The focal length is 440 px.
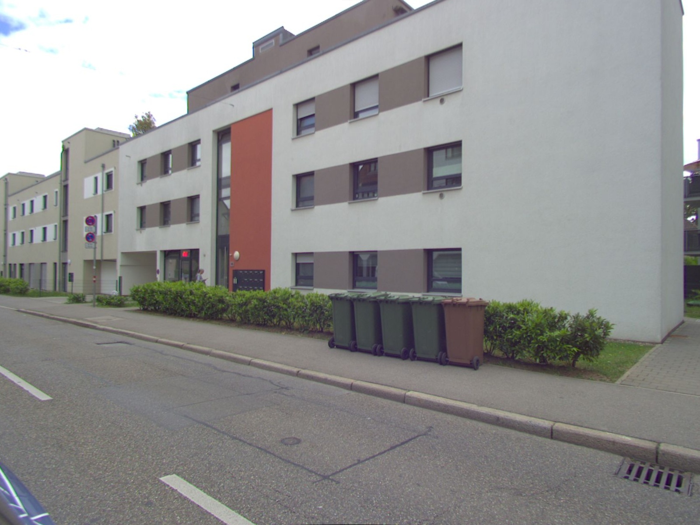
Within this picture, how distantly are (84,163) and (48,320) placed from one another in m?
22.6

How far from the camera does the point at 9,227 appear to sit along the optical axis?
4863 cm

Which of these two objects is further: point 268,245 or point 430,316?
point 268,245

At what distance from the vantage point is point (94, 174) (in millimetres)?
31956

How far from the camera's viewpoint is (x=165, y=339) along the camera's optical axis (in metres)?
10.3

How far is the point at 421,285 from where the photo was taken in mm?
13303

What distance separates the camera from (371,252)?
14582 millimetres

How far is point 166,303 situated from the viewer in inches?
572

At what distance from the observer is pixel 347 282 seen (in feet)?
50.2

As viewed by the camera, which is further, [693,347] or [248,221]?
[248,221]

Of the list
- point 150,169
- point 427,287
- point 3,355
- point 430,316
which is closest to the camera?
point 430,316

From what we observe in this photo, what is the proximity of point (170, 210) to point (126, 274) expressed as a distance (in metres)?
7.62

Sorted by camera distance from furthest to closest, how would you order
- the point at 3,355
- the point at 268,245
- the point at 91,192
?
the point at 91,192 → the point at 268,245 → the point at 3,355

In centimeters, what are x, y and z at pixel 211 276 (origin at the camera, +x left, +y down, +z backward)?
(672, 65, -2124)

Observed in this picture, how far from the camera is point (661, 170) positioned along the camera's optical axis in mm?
9356

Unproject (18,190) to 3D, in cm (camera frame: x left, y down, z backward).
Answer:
(3792, -802, -4992)

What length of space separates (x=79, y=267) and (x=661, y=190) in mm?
36587

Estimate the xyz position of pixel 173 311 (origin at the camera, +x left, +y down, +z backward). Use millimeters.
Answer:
(5948, 1608, -14720)

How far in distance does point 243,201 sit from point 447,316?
14666 mm

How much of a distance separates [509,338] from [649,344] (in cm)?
476

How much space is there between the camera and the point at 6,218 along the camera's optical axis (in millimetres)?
50571

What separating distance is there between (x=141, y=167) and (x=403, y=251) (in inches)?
807

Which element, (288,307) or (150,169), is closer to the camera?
(288,307)
